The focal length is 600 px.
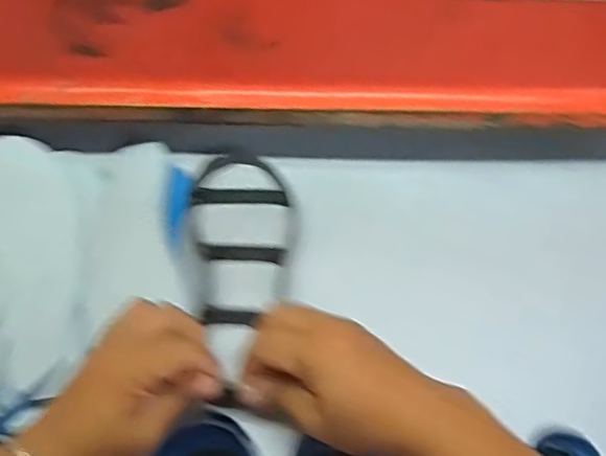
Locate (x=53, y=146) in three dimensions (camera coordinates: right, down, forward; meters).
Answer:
(-0.240, -0.078, 0.580)

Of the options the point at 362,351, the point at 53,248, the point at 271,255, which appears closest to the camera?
the point at 362,351

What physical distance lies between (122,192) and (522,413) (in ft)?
1.294

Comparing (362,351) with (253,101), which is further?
(253,101)

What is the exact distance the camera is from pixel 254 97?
1.778 feet

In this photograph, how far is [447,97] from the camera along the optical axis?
1.735 ft

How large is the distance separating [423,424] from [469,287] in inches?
8.20

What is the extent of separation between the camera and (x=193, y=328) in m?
0.388

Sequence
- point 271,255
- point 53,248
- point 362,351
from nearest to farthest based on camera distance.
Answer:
1. point 362,351
2. point 271,255
3. point 53,248

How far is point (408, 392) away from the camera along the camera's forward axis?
0.343m

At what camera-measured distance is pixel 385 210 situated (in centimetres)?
54.1

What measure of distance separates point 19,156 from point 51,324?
0.177 metres

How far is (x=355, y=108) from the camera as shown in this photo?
55.0cm

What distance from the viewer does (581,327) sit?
480 millimetres

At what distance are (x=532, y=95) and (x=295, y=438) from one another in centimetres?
36.3

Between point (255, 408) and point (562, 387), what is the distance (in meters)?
0.251

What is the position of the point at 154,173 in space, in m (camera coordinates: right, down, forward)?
(-0.140, -0.051, 0.565)

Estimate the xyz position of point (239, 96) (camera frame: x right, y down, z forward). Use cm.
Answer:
(-5.7, -11.8, 54.1)

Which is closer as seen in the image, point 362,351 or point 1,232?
point 362,351

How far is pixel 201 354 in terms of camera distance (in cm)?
38.4

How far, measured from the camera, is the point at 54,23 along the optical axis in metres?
0.493

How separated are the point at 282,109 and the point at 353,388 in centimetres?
29.7
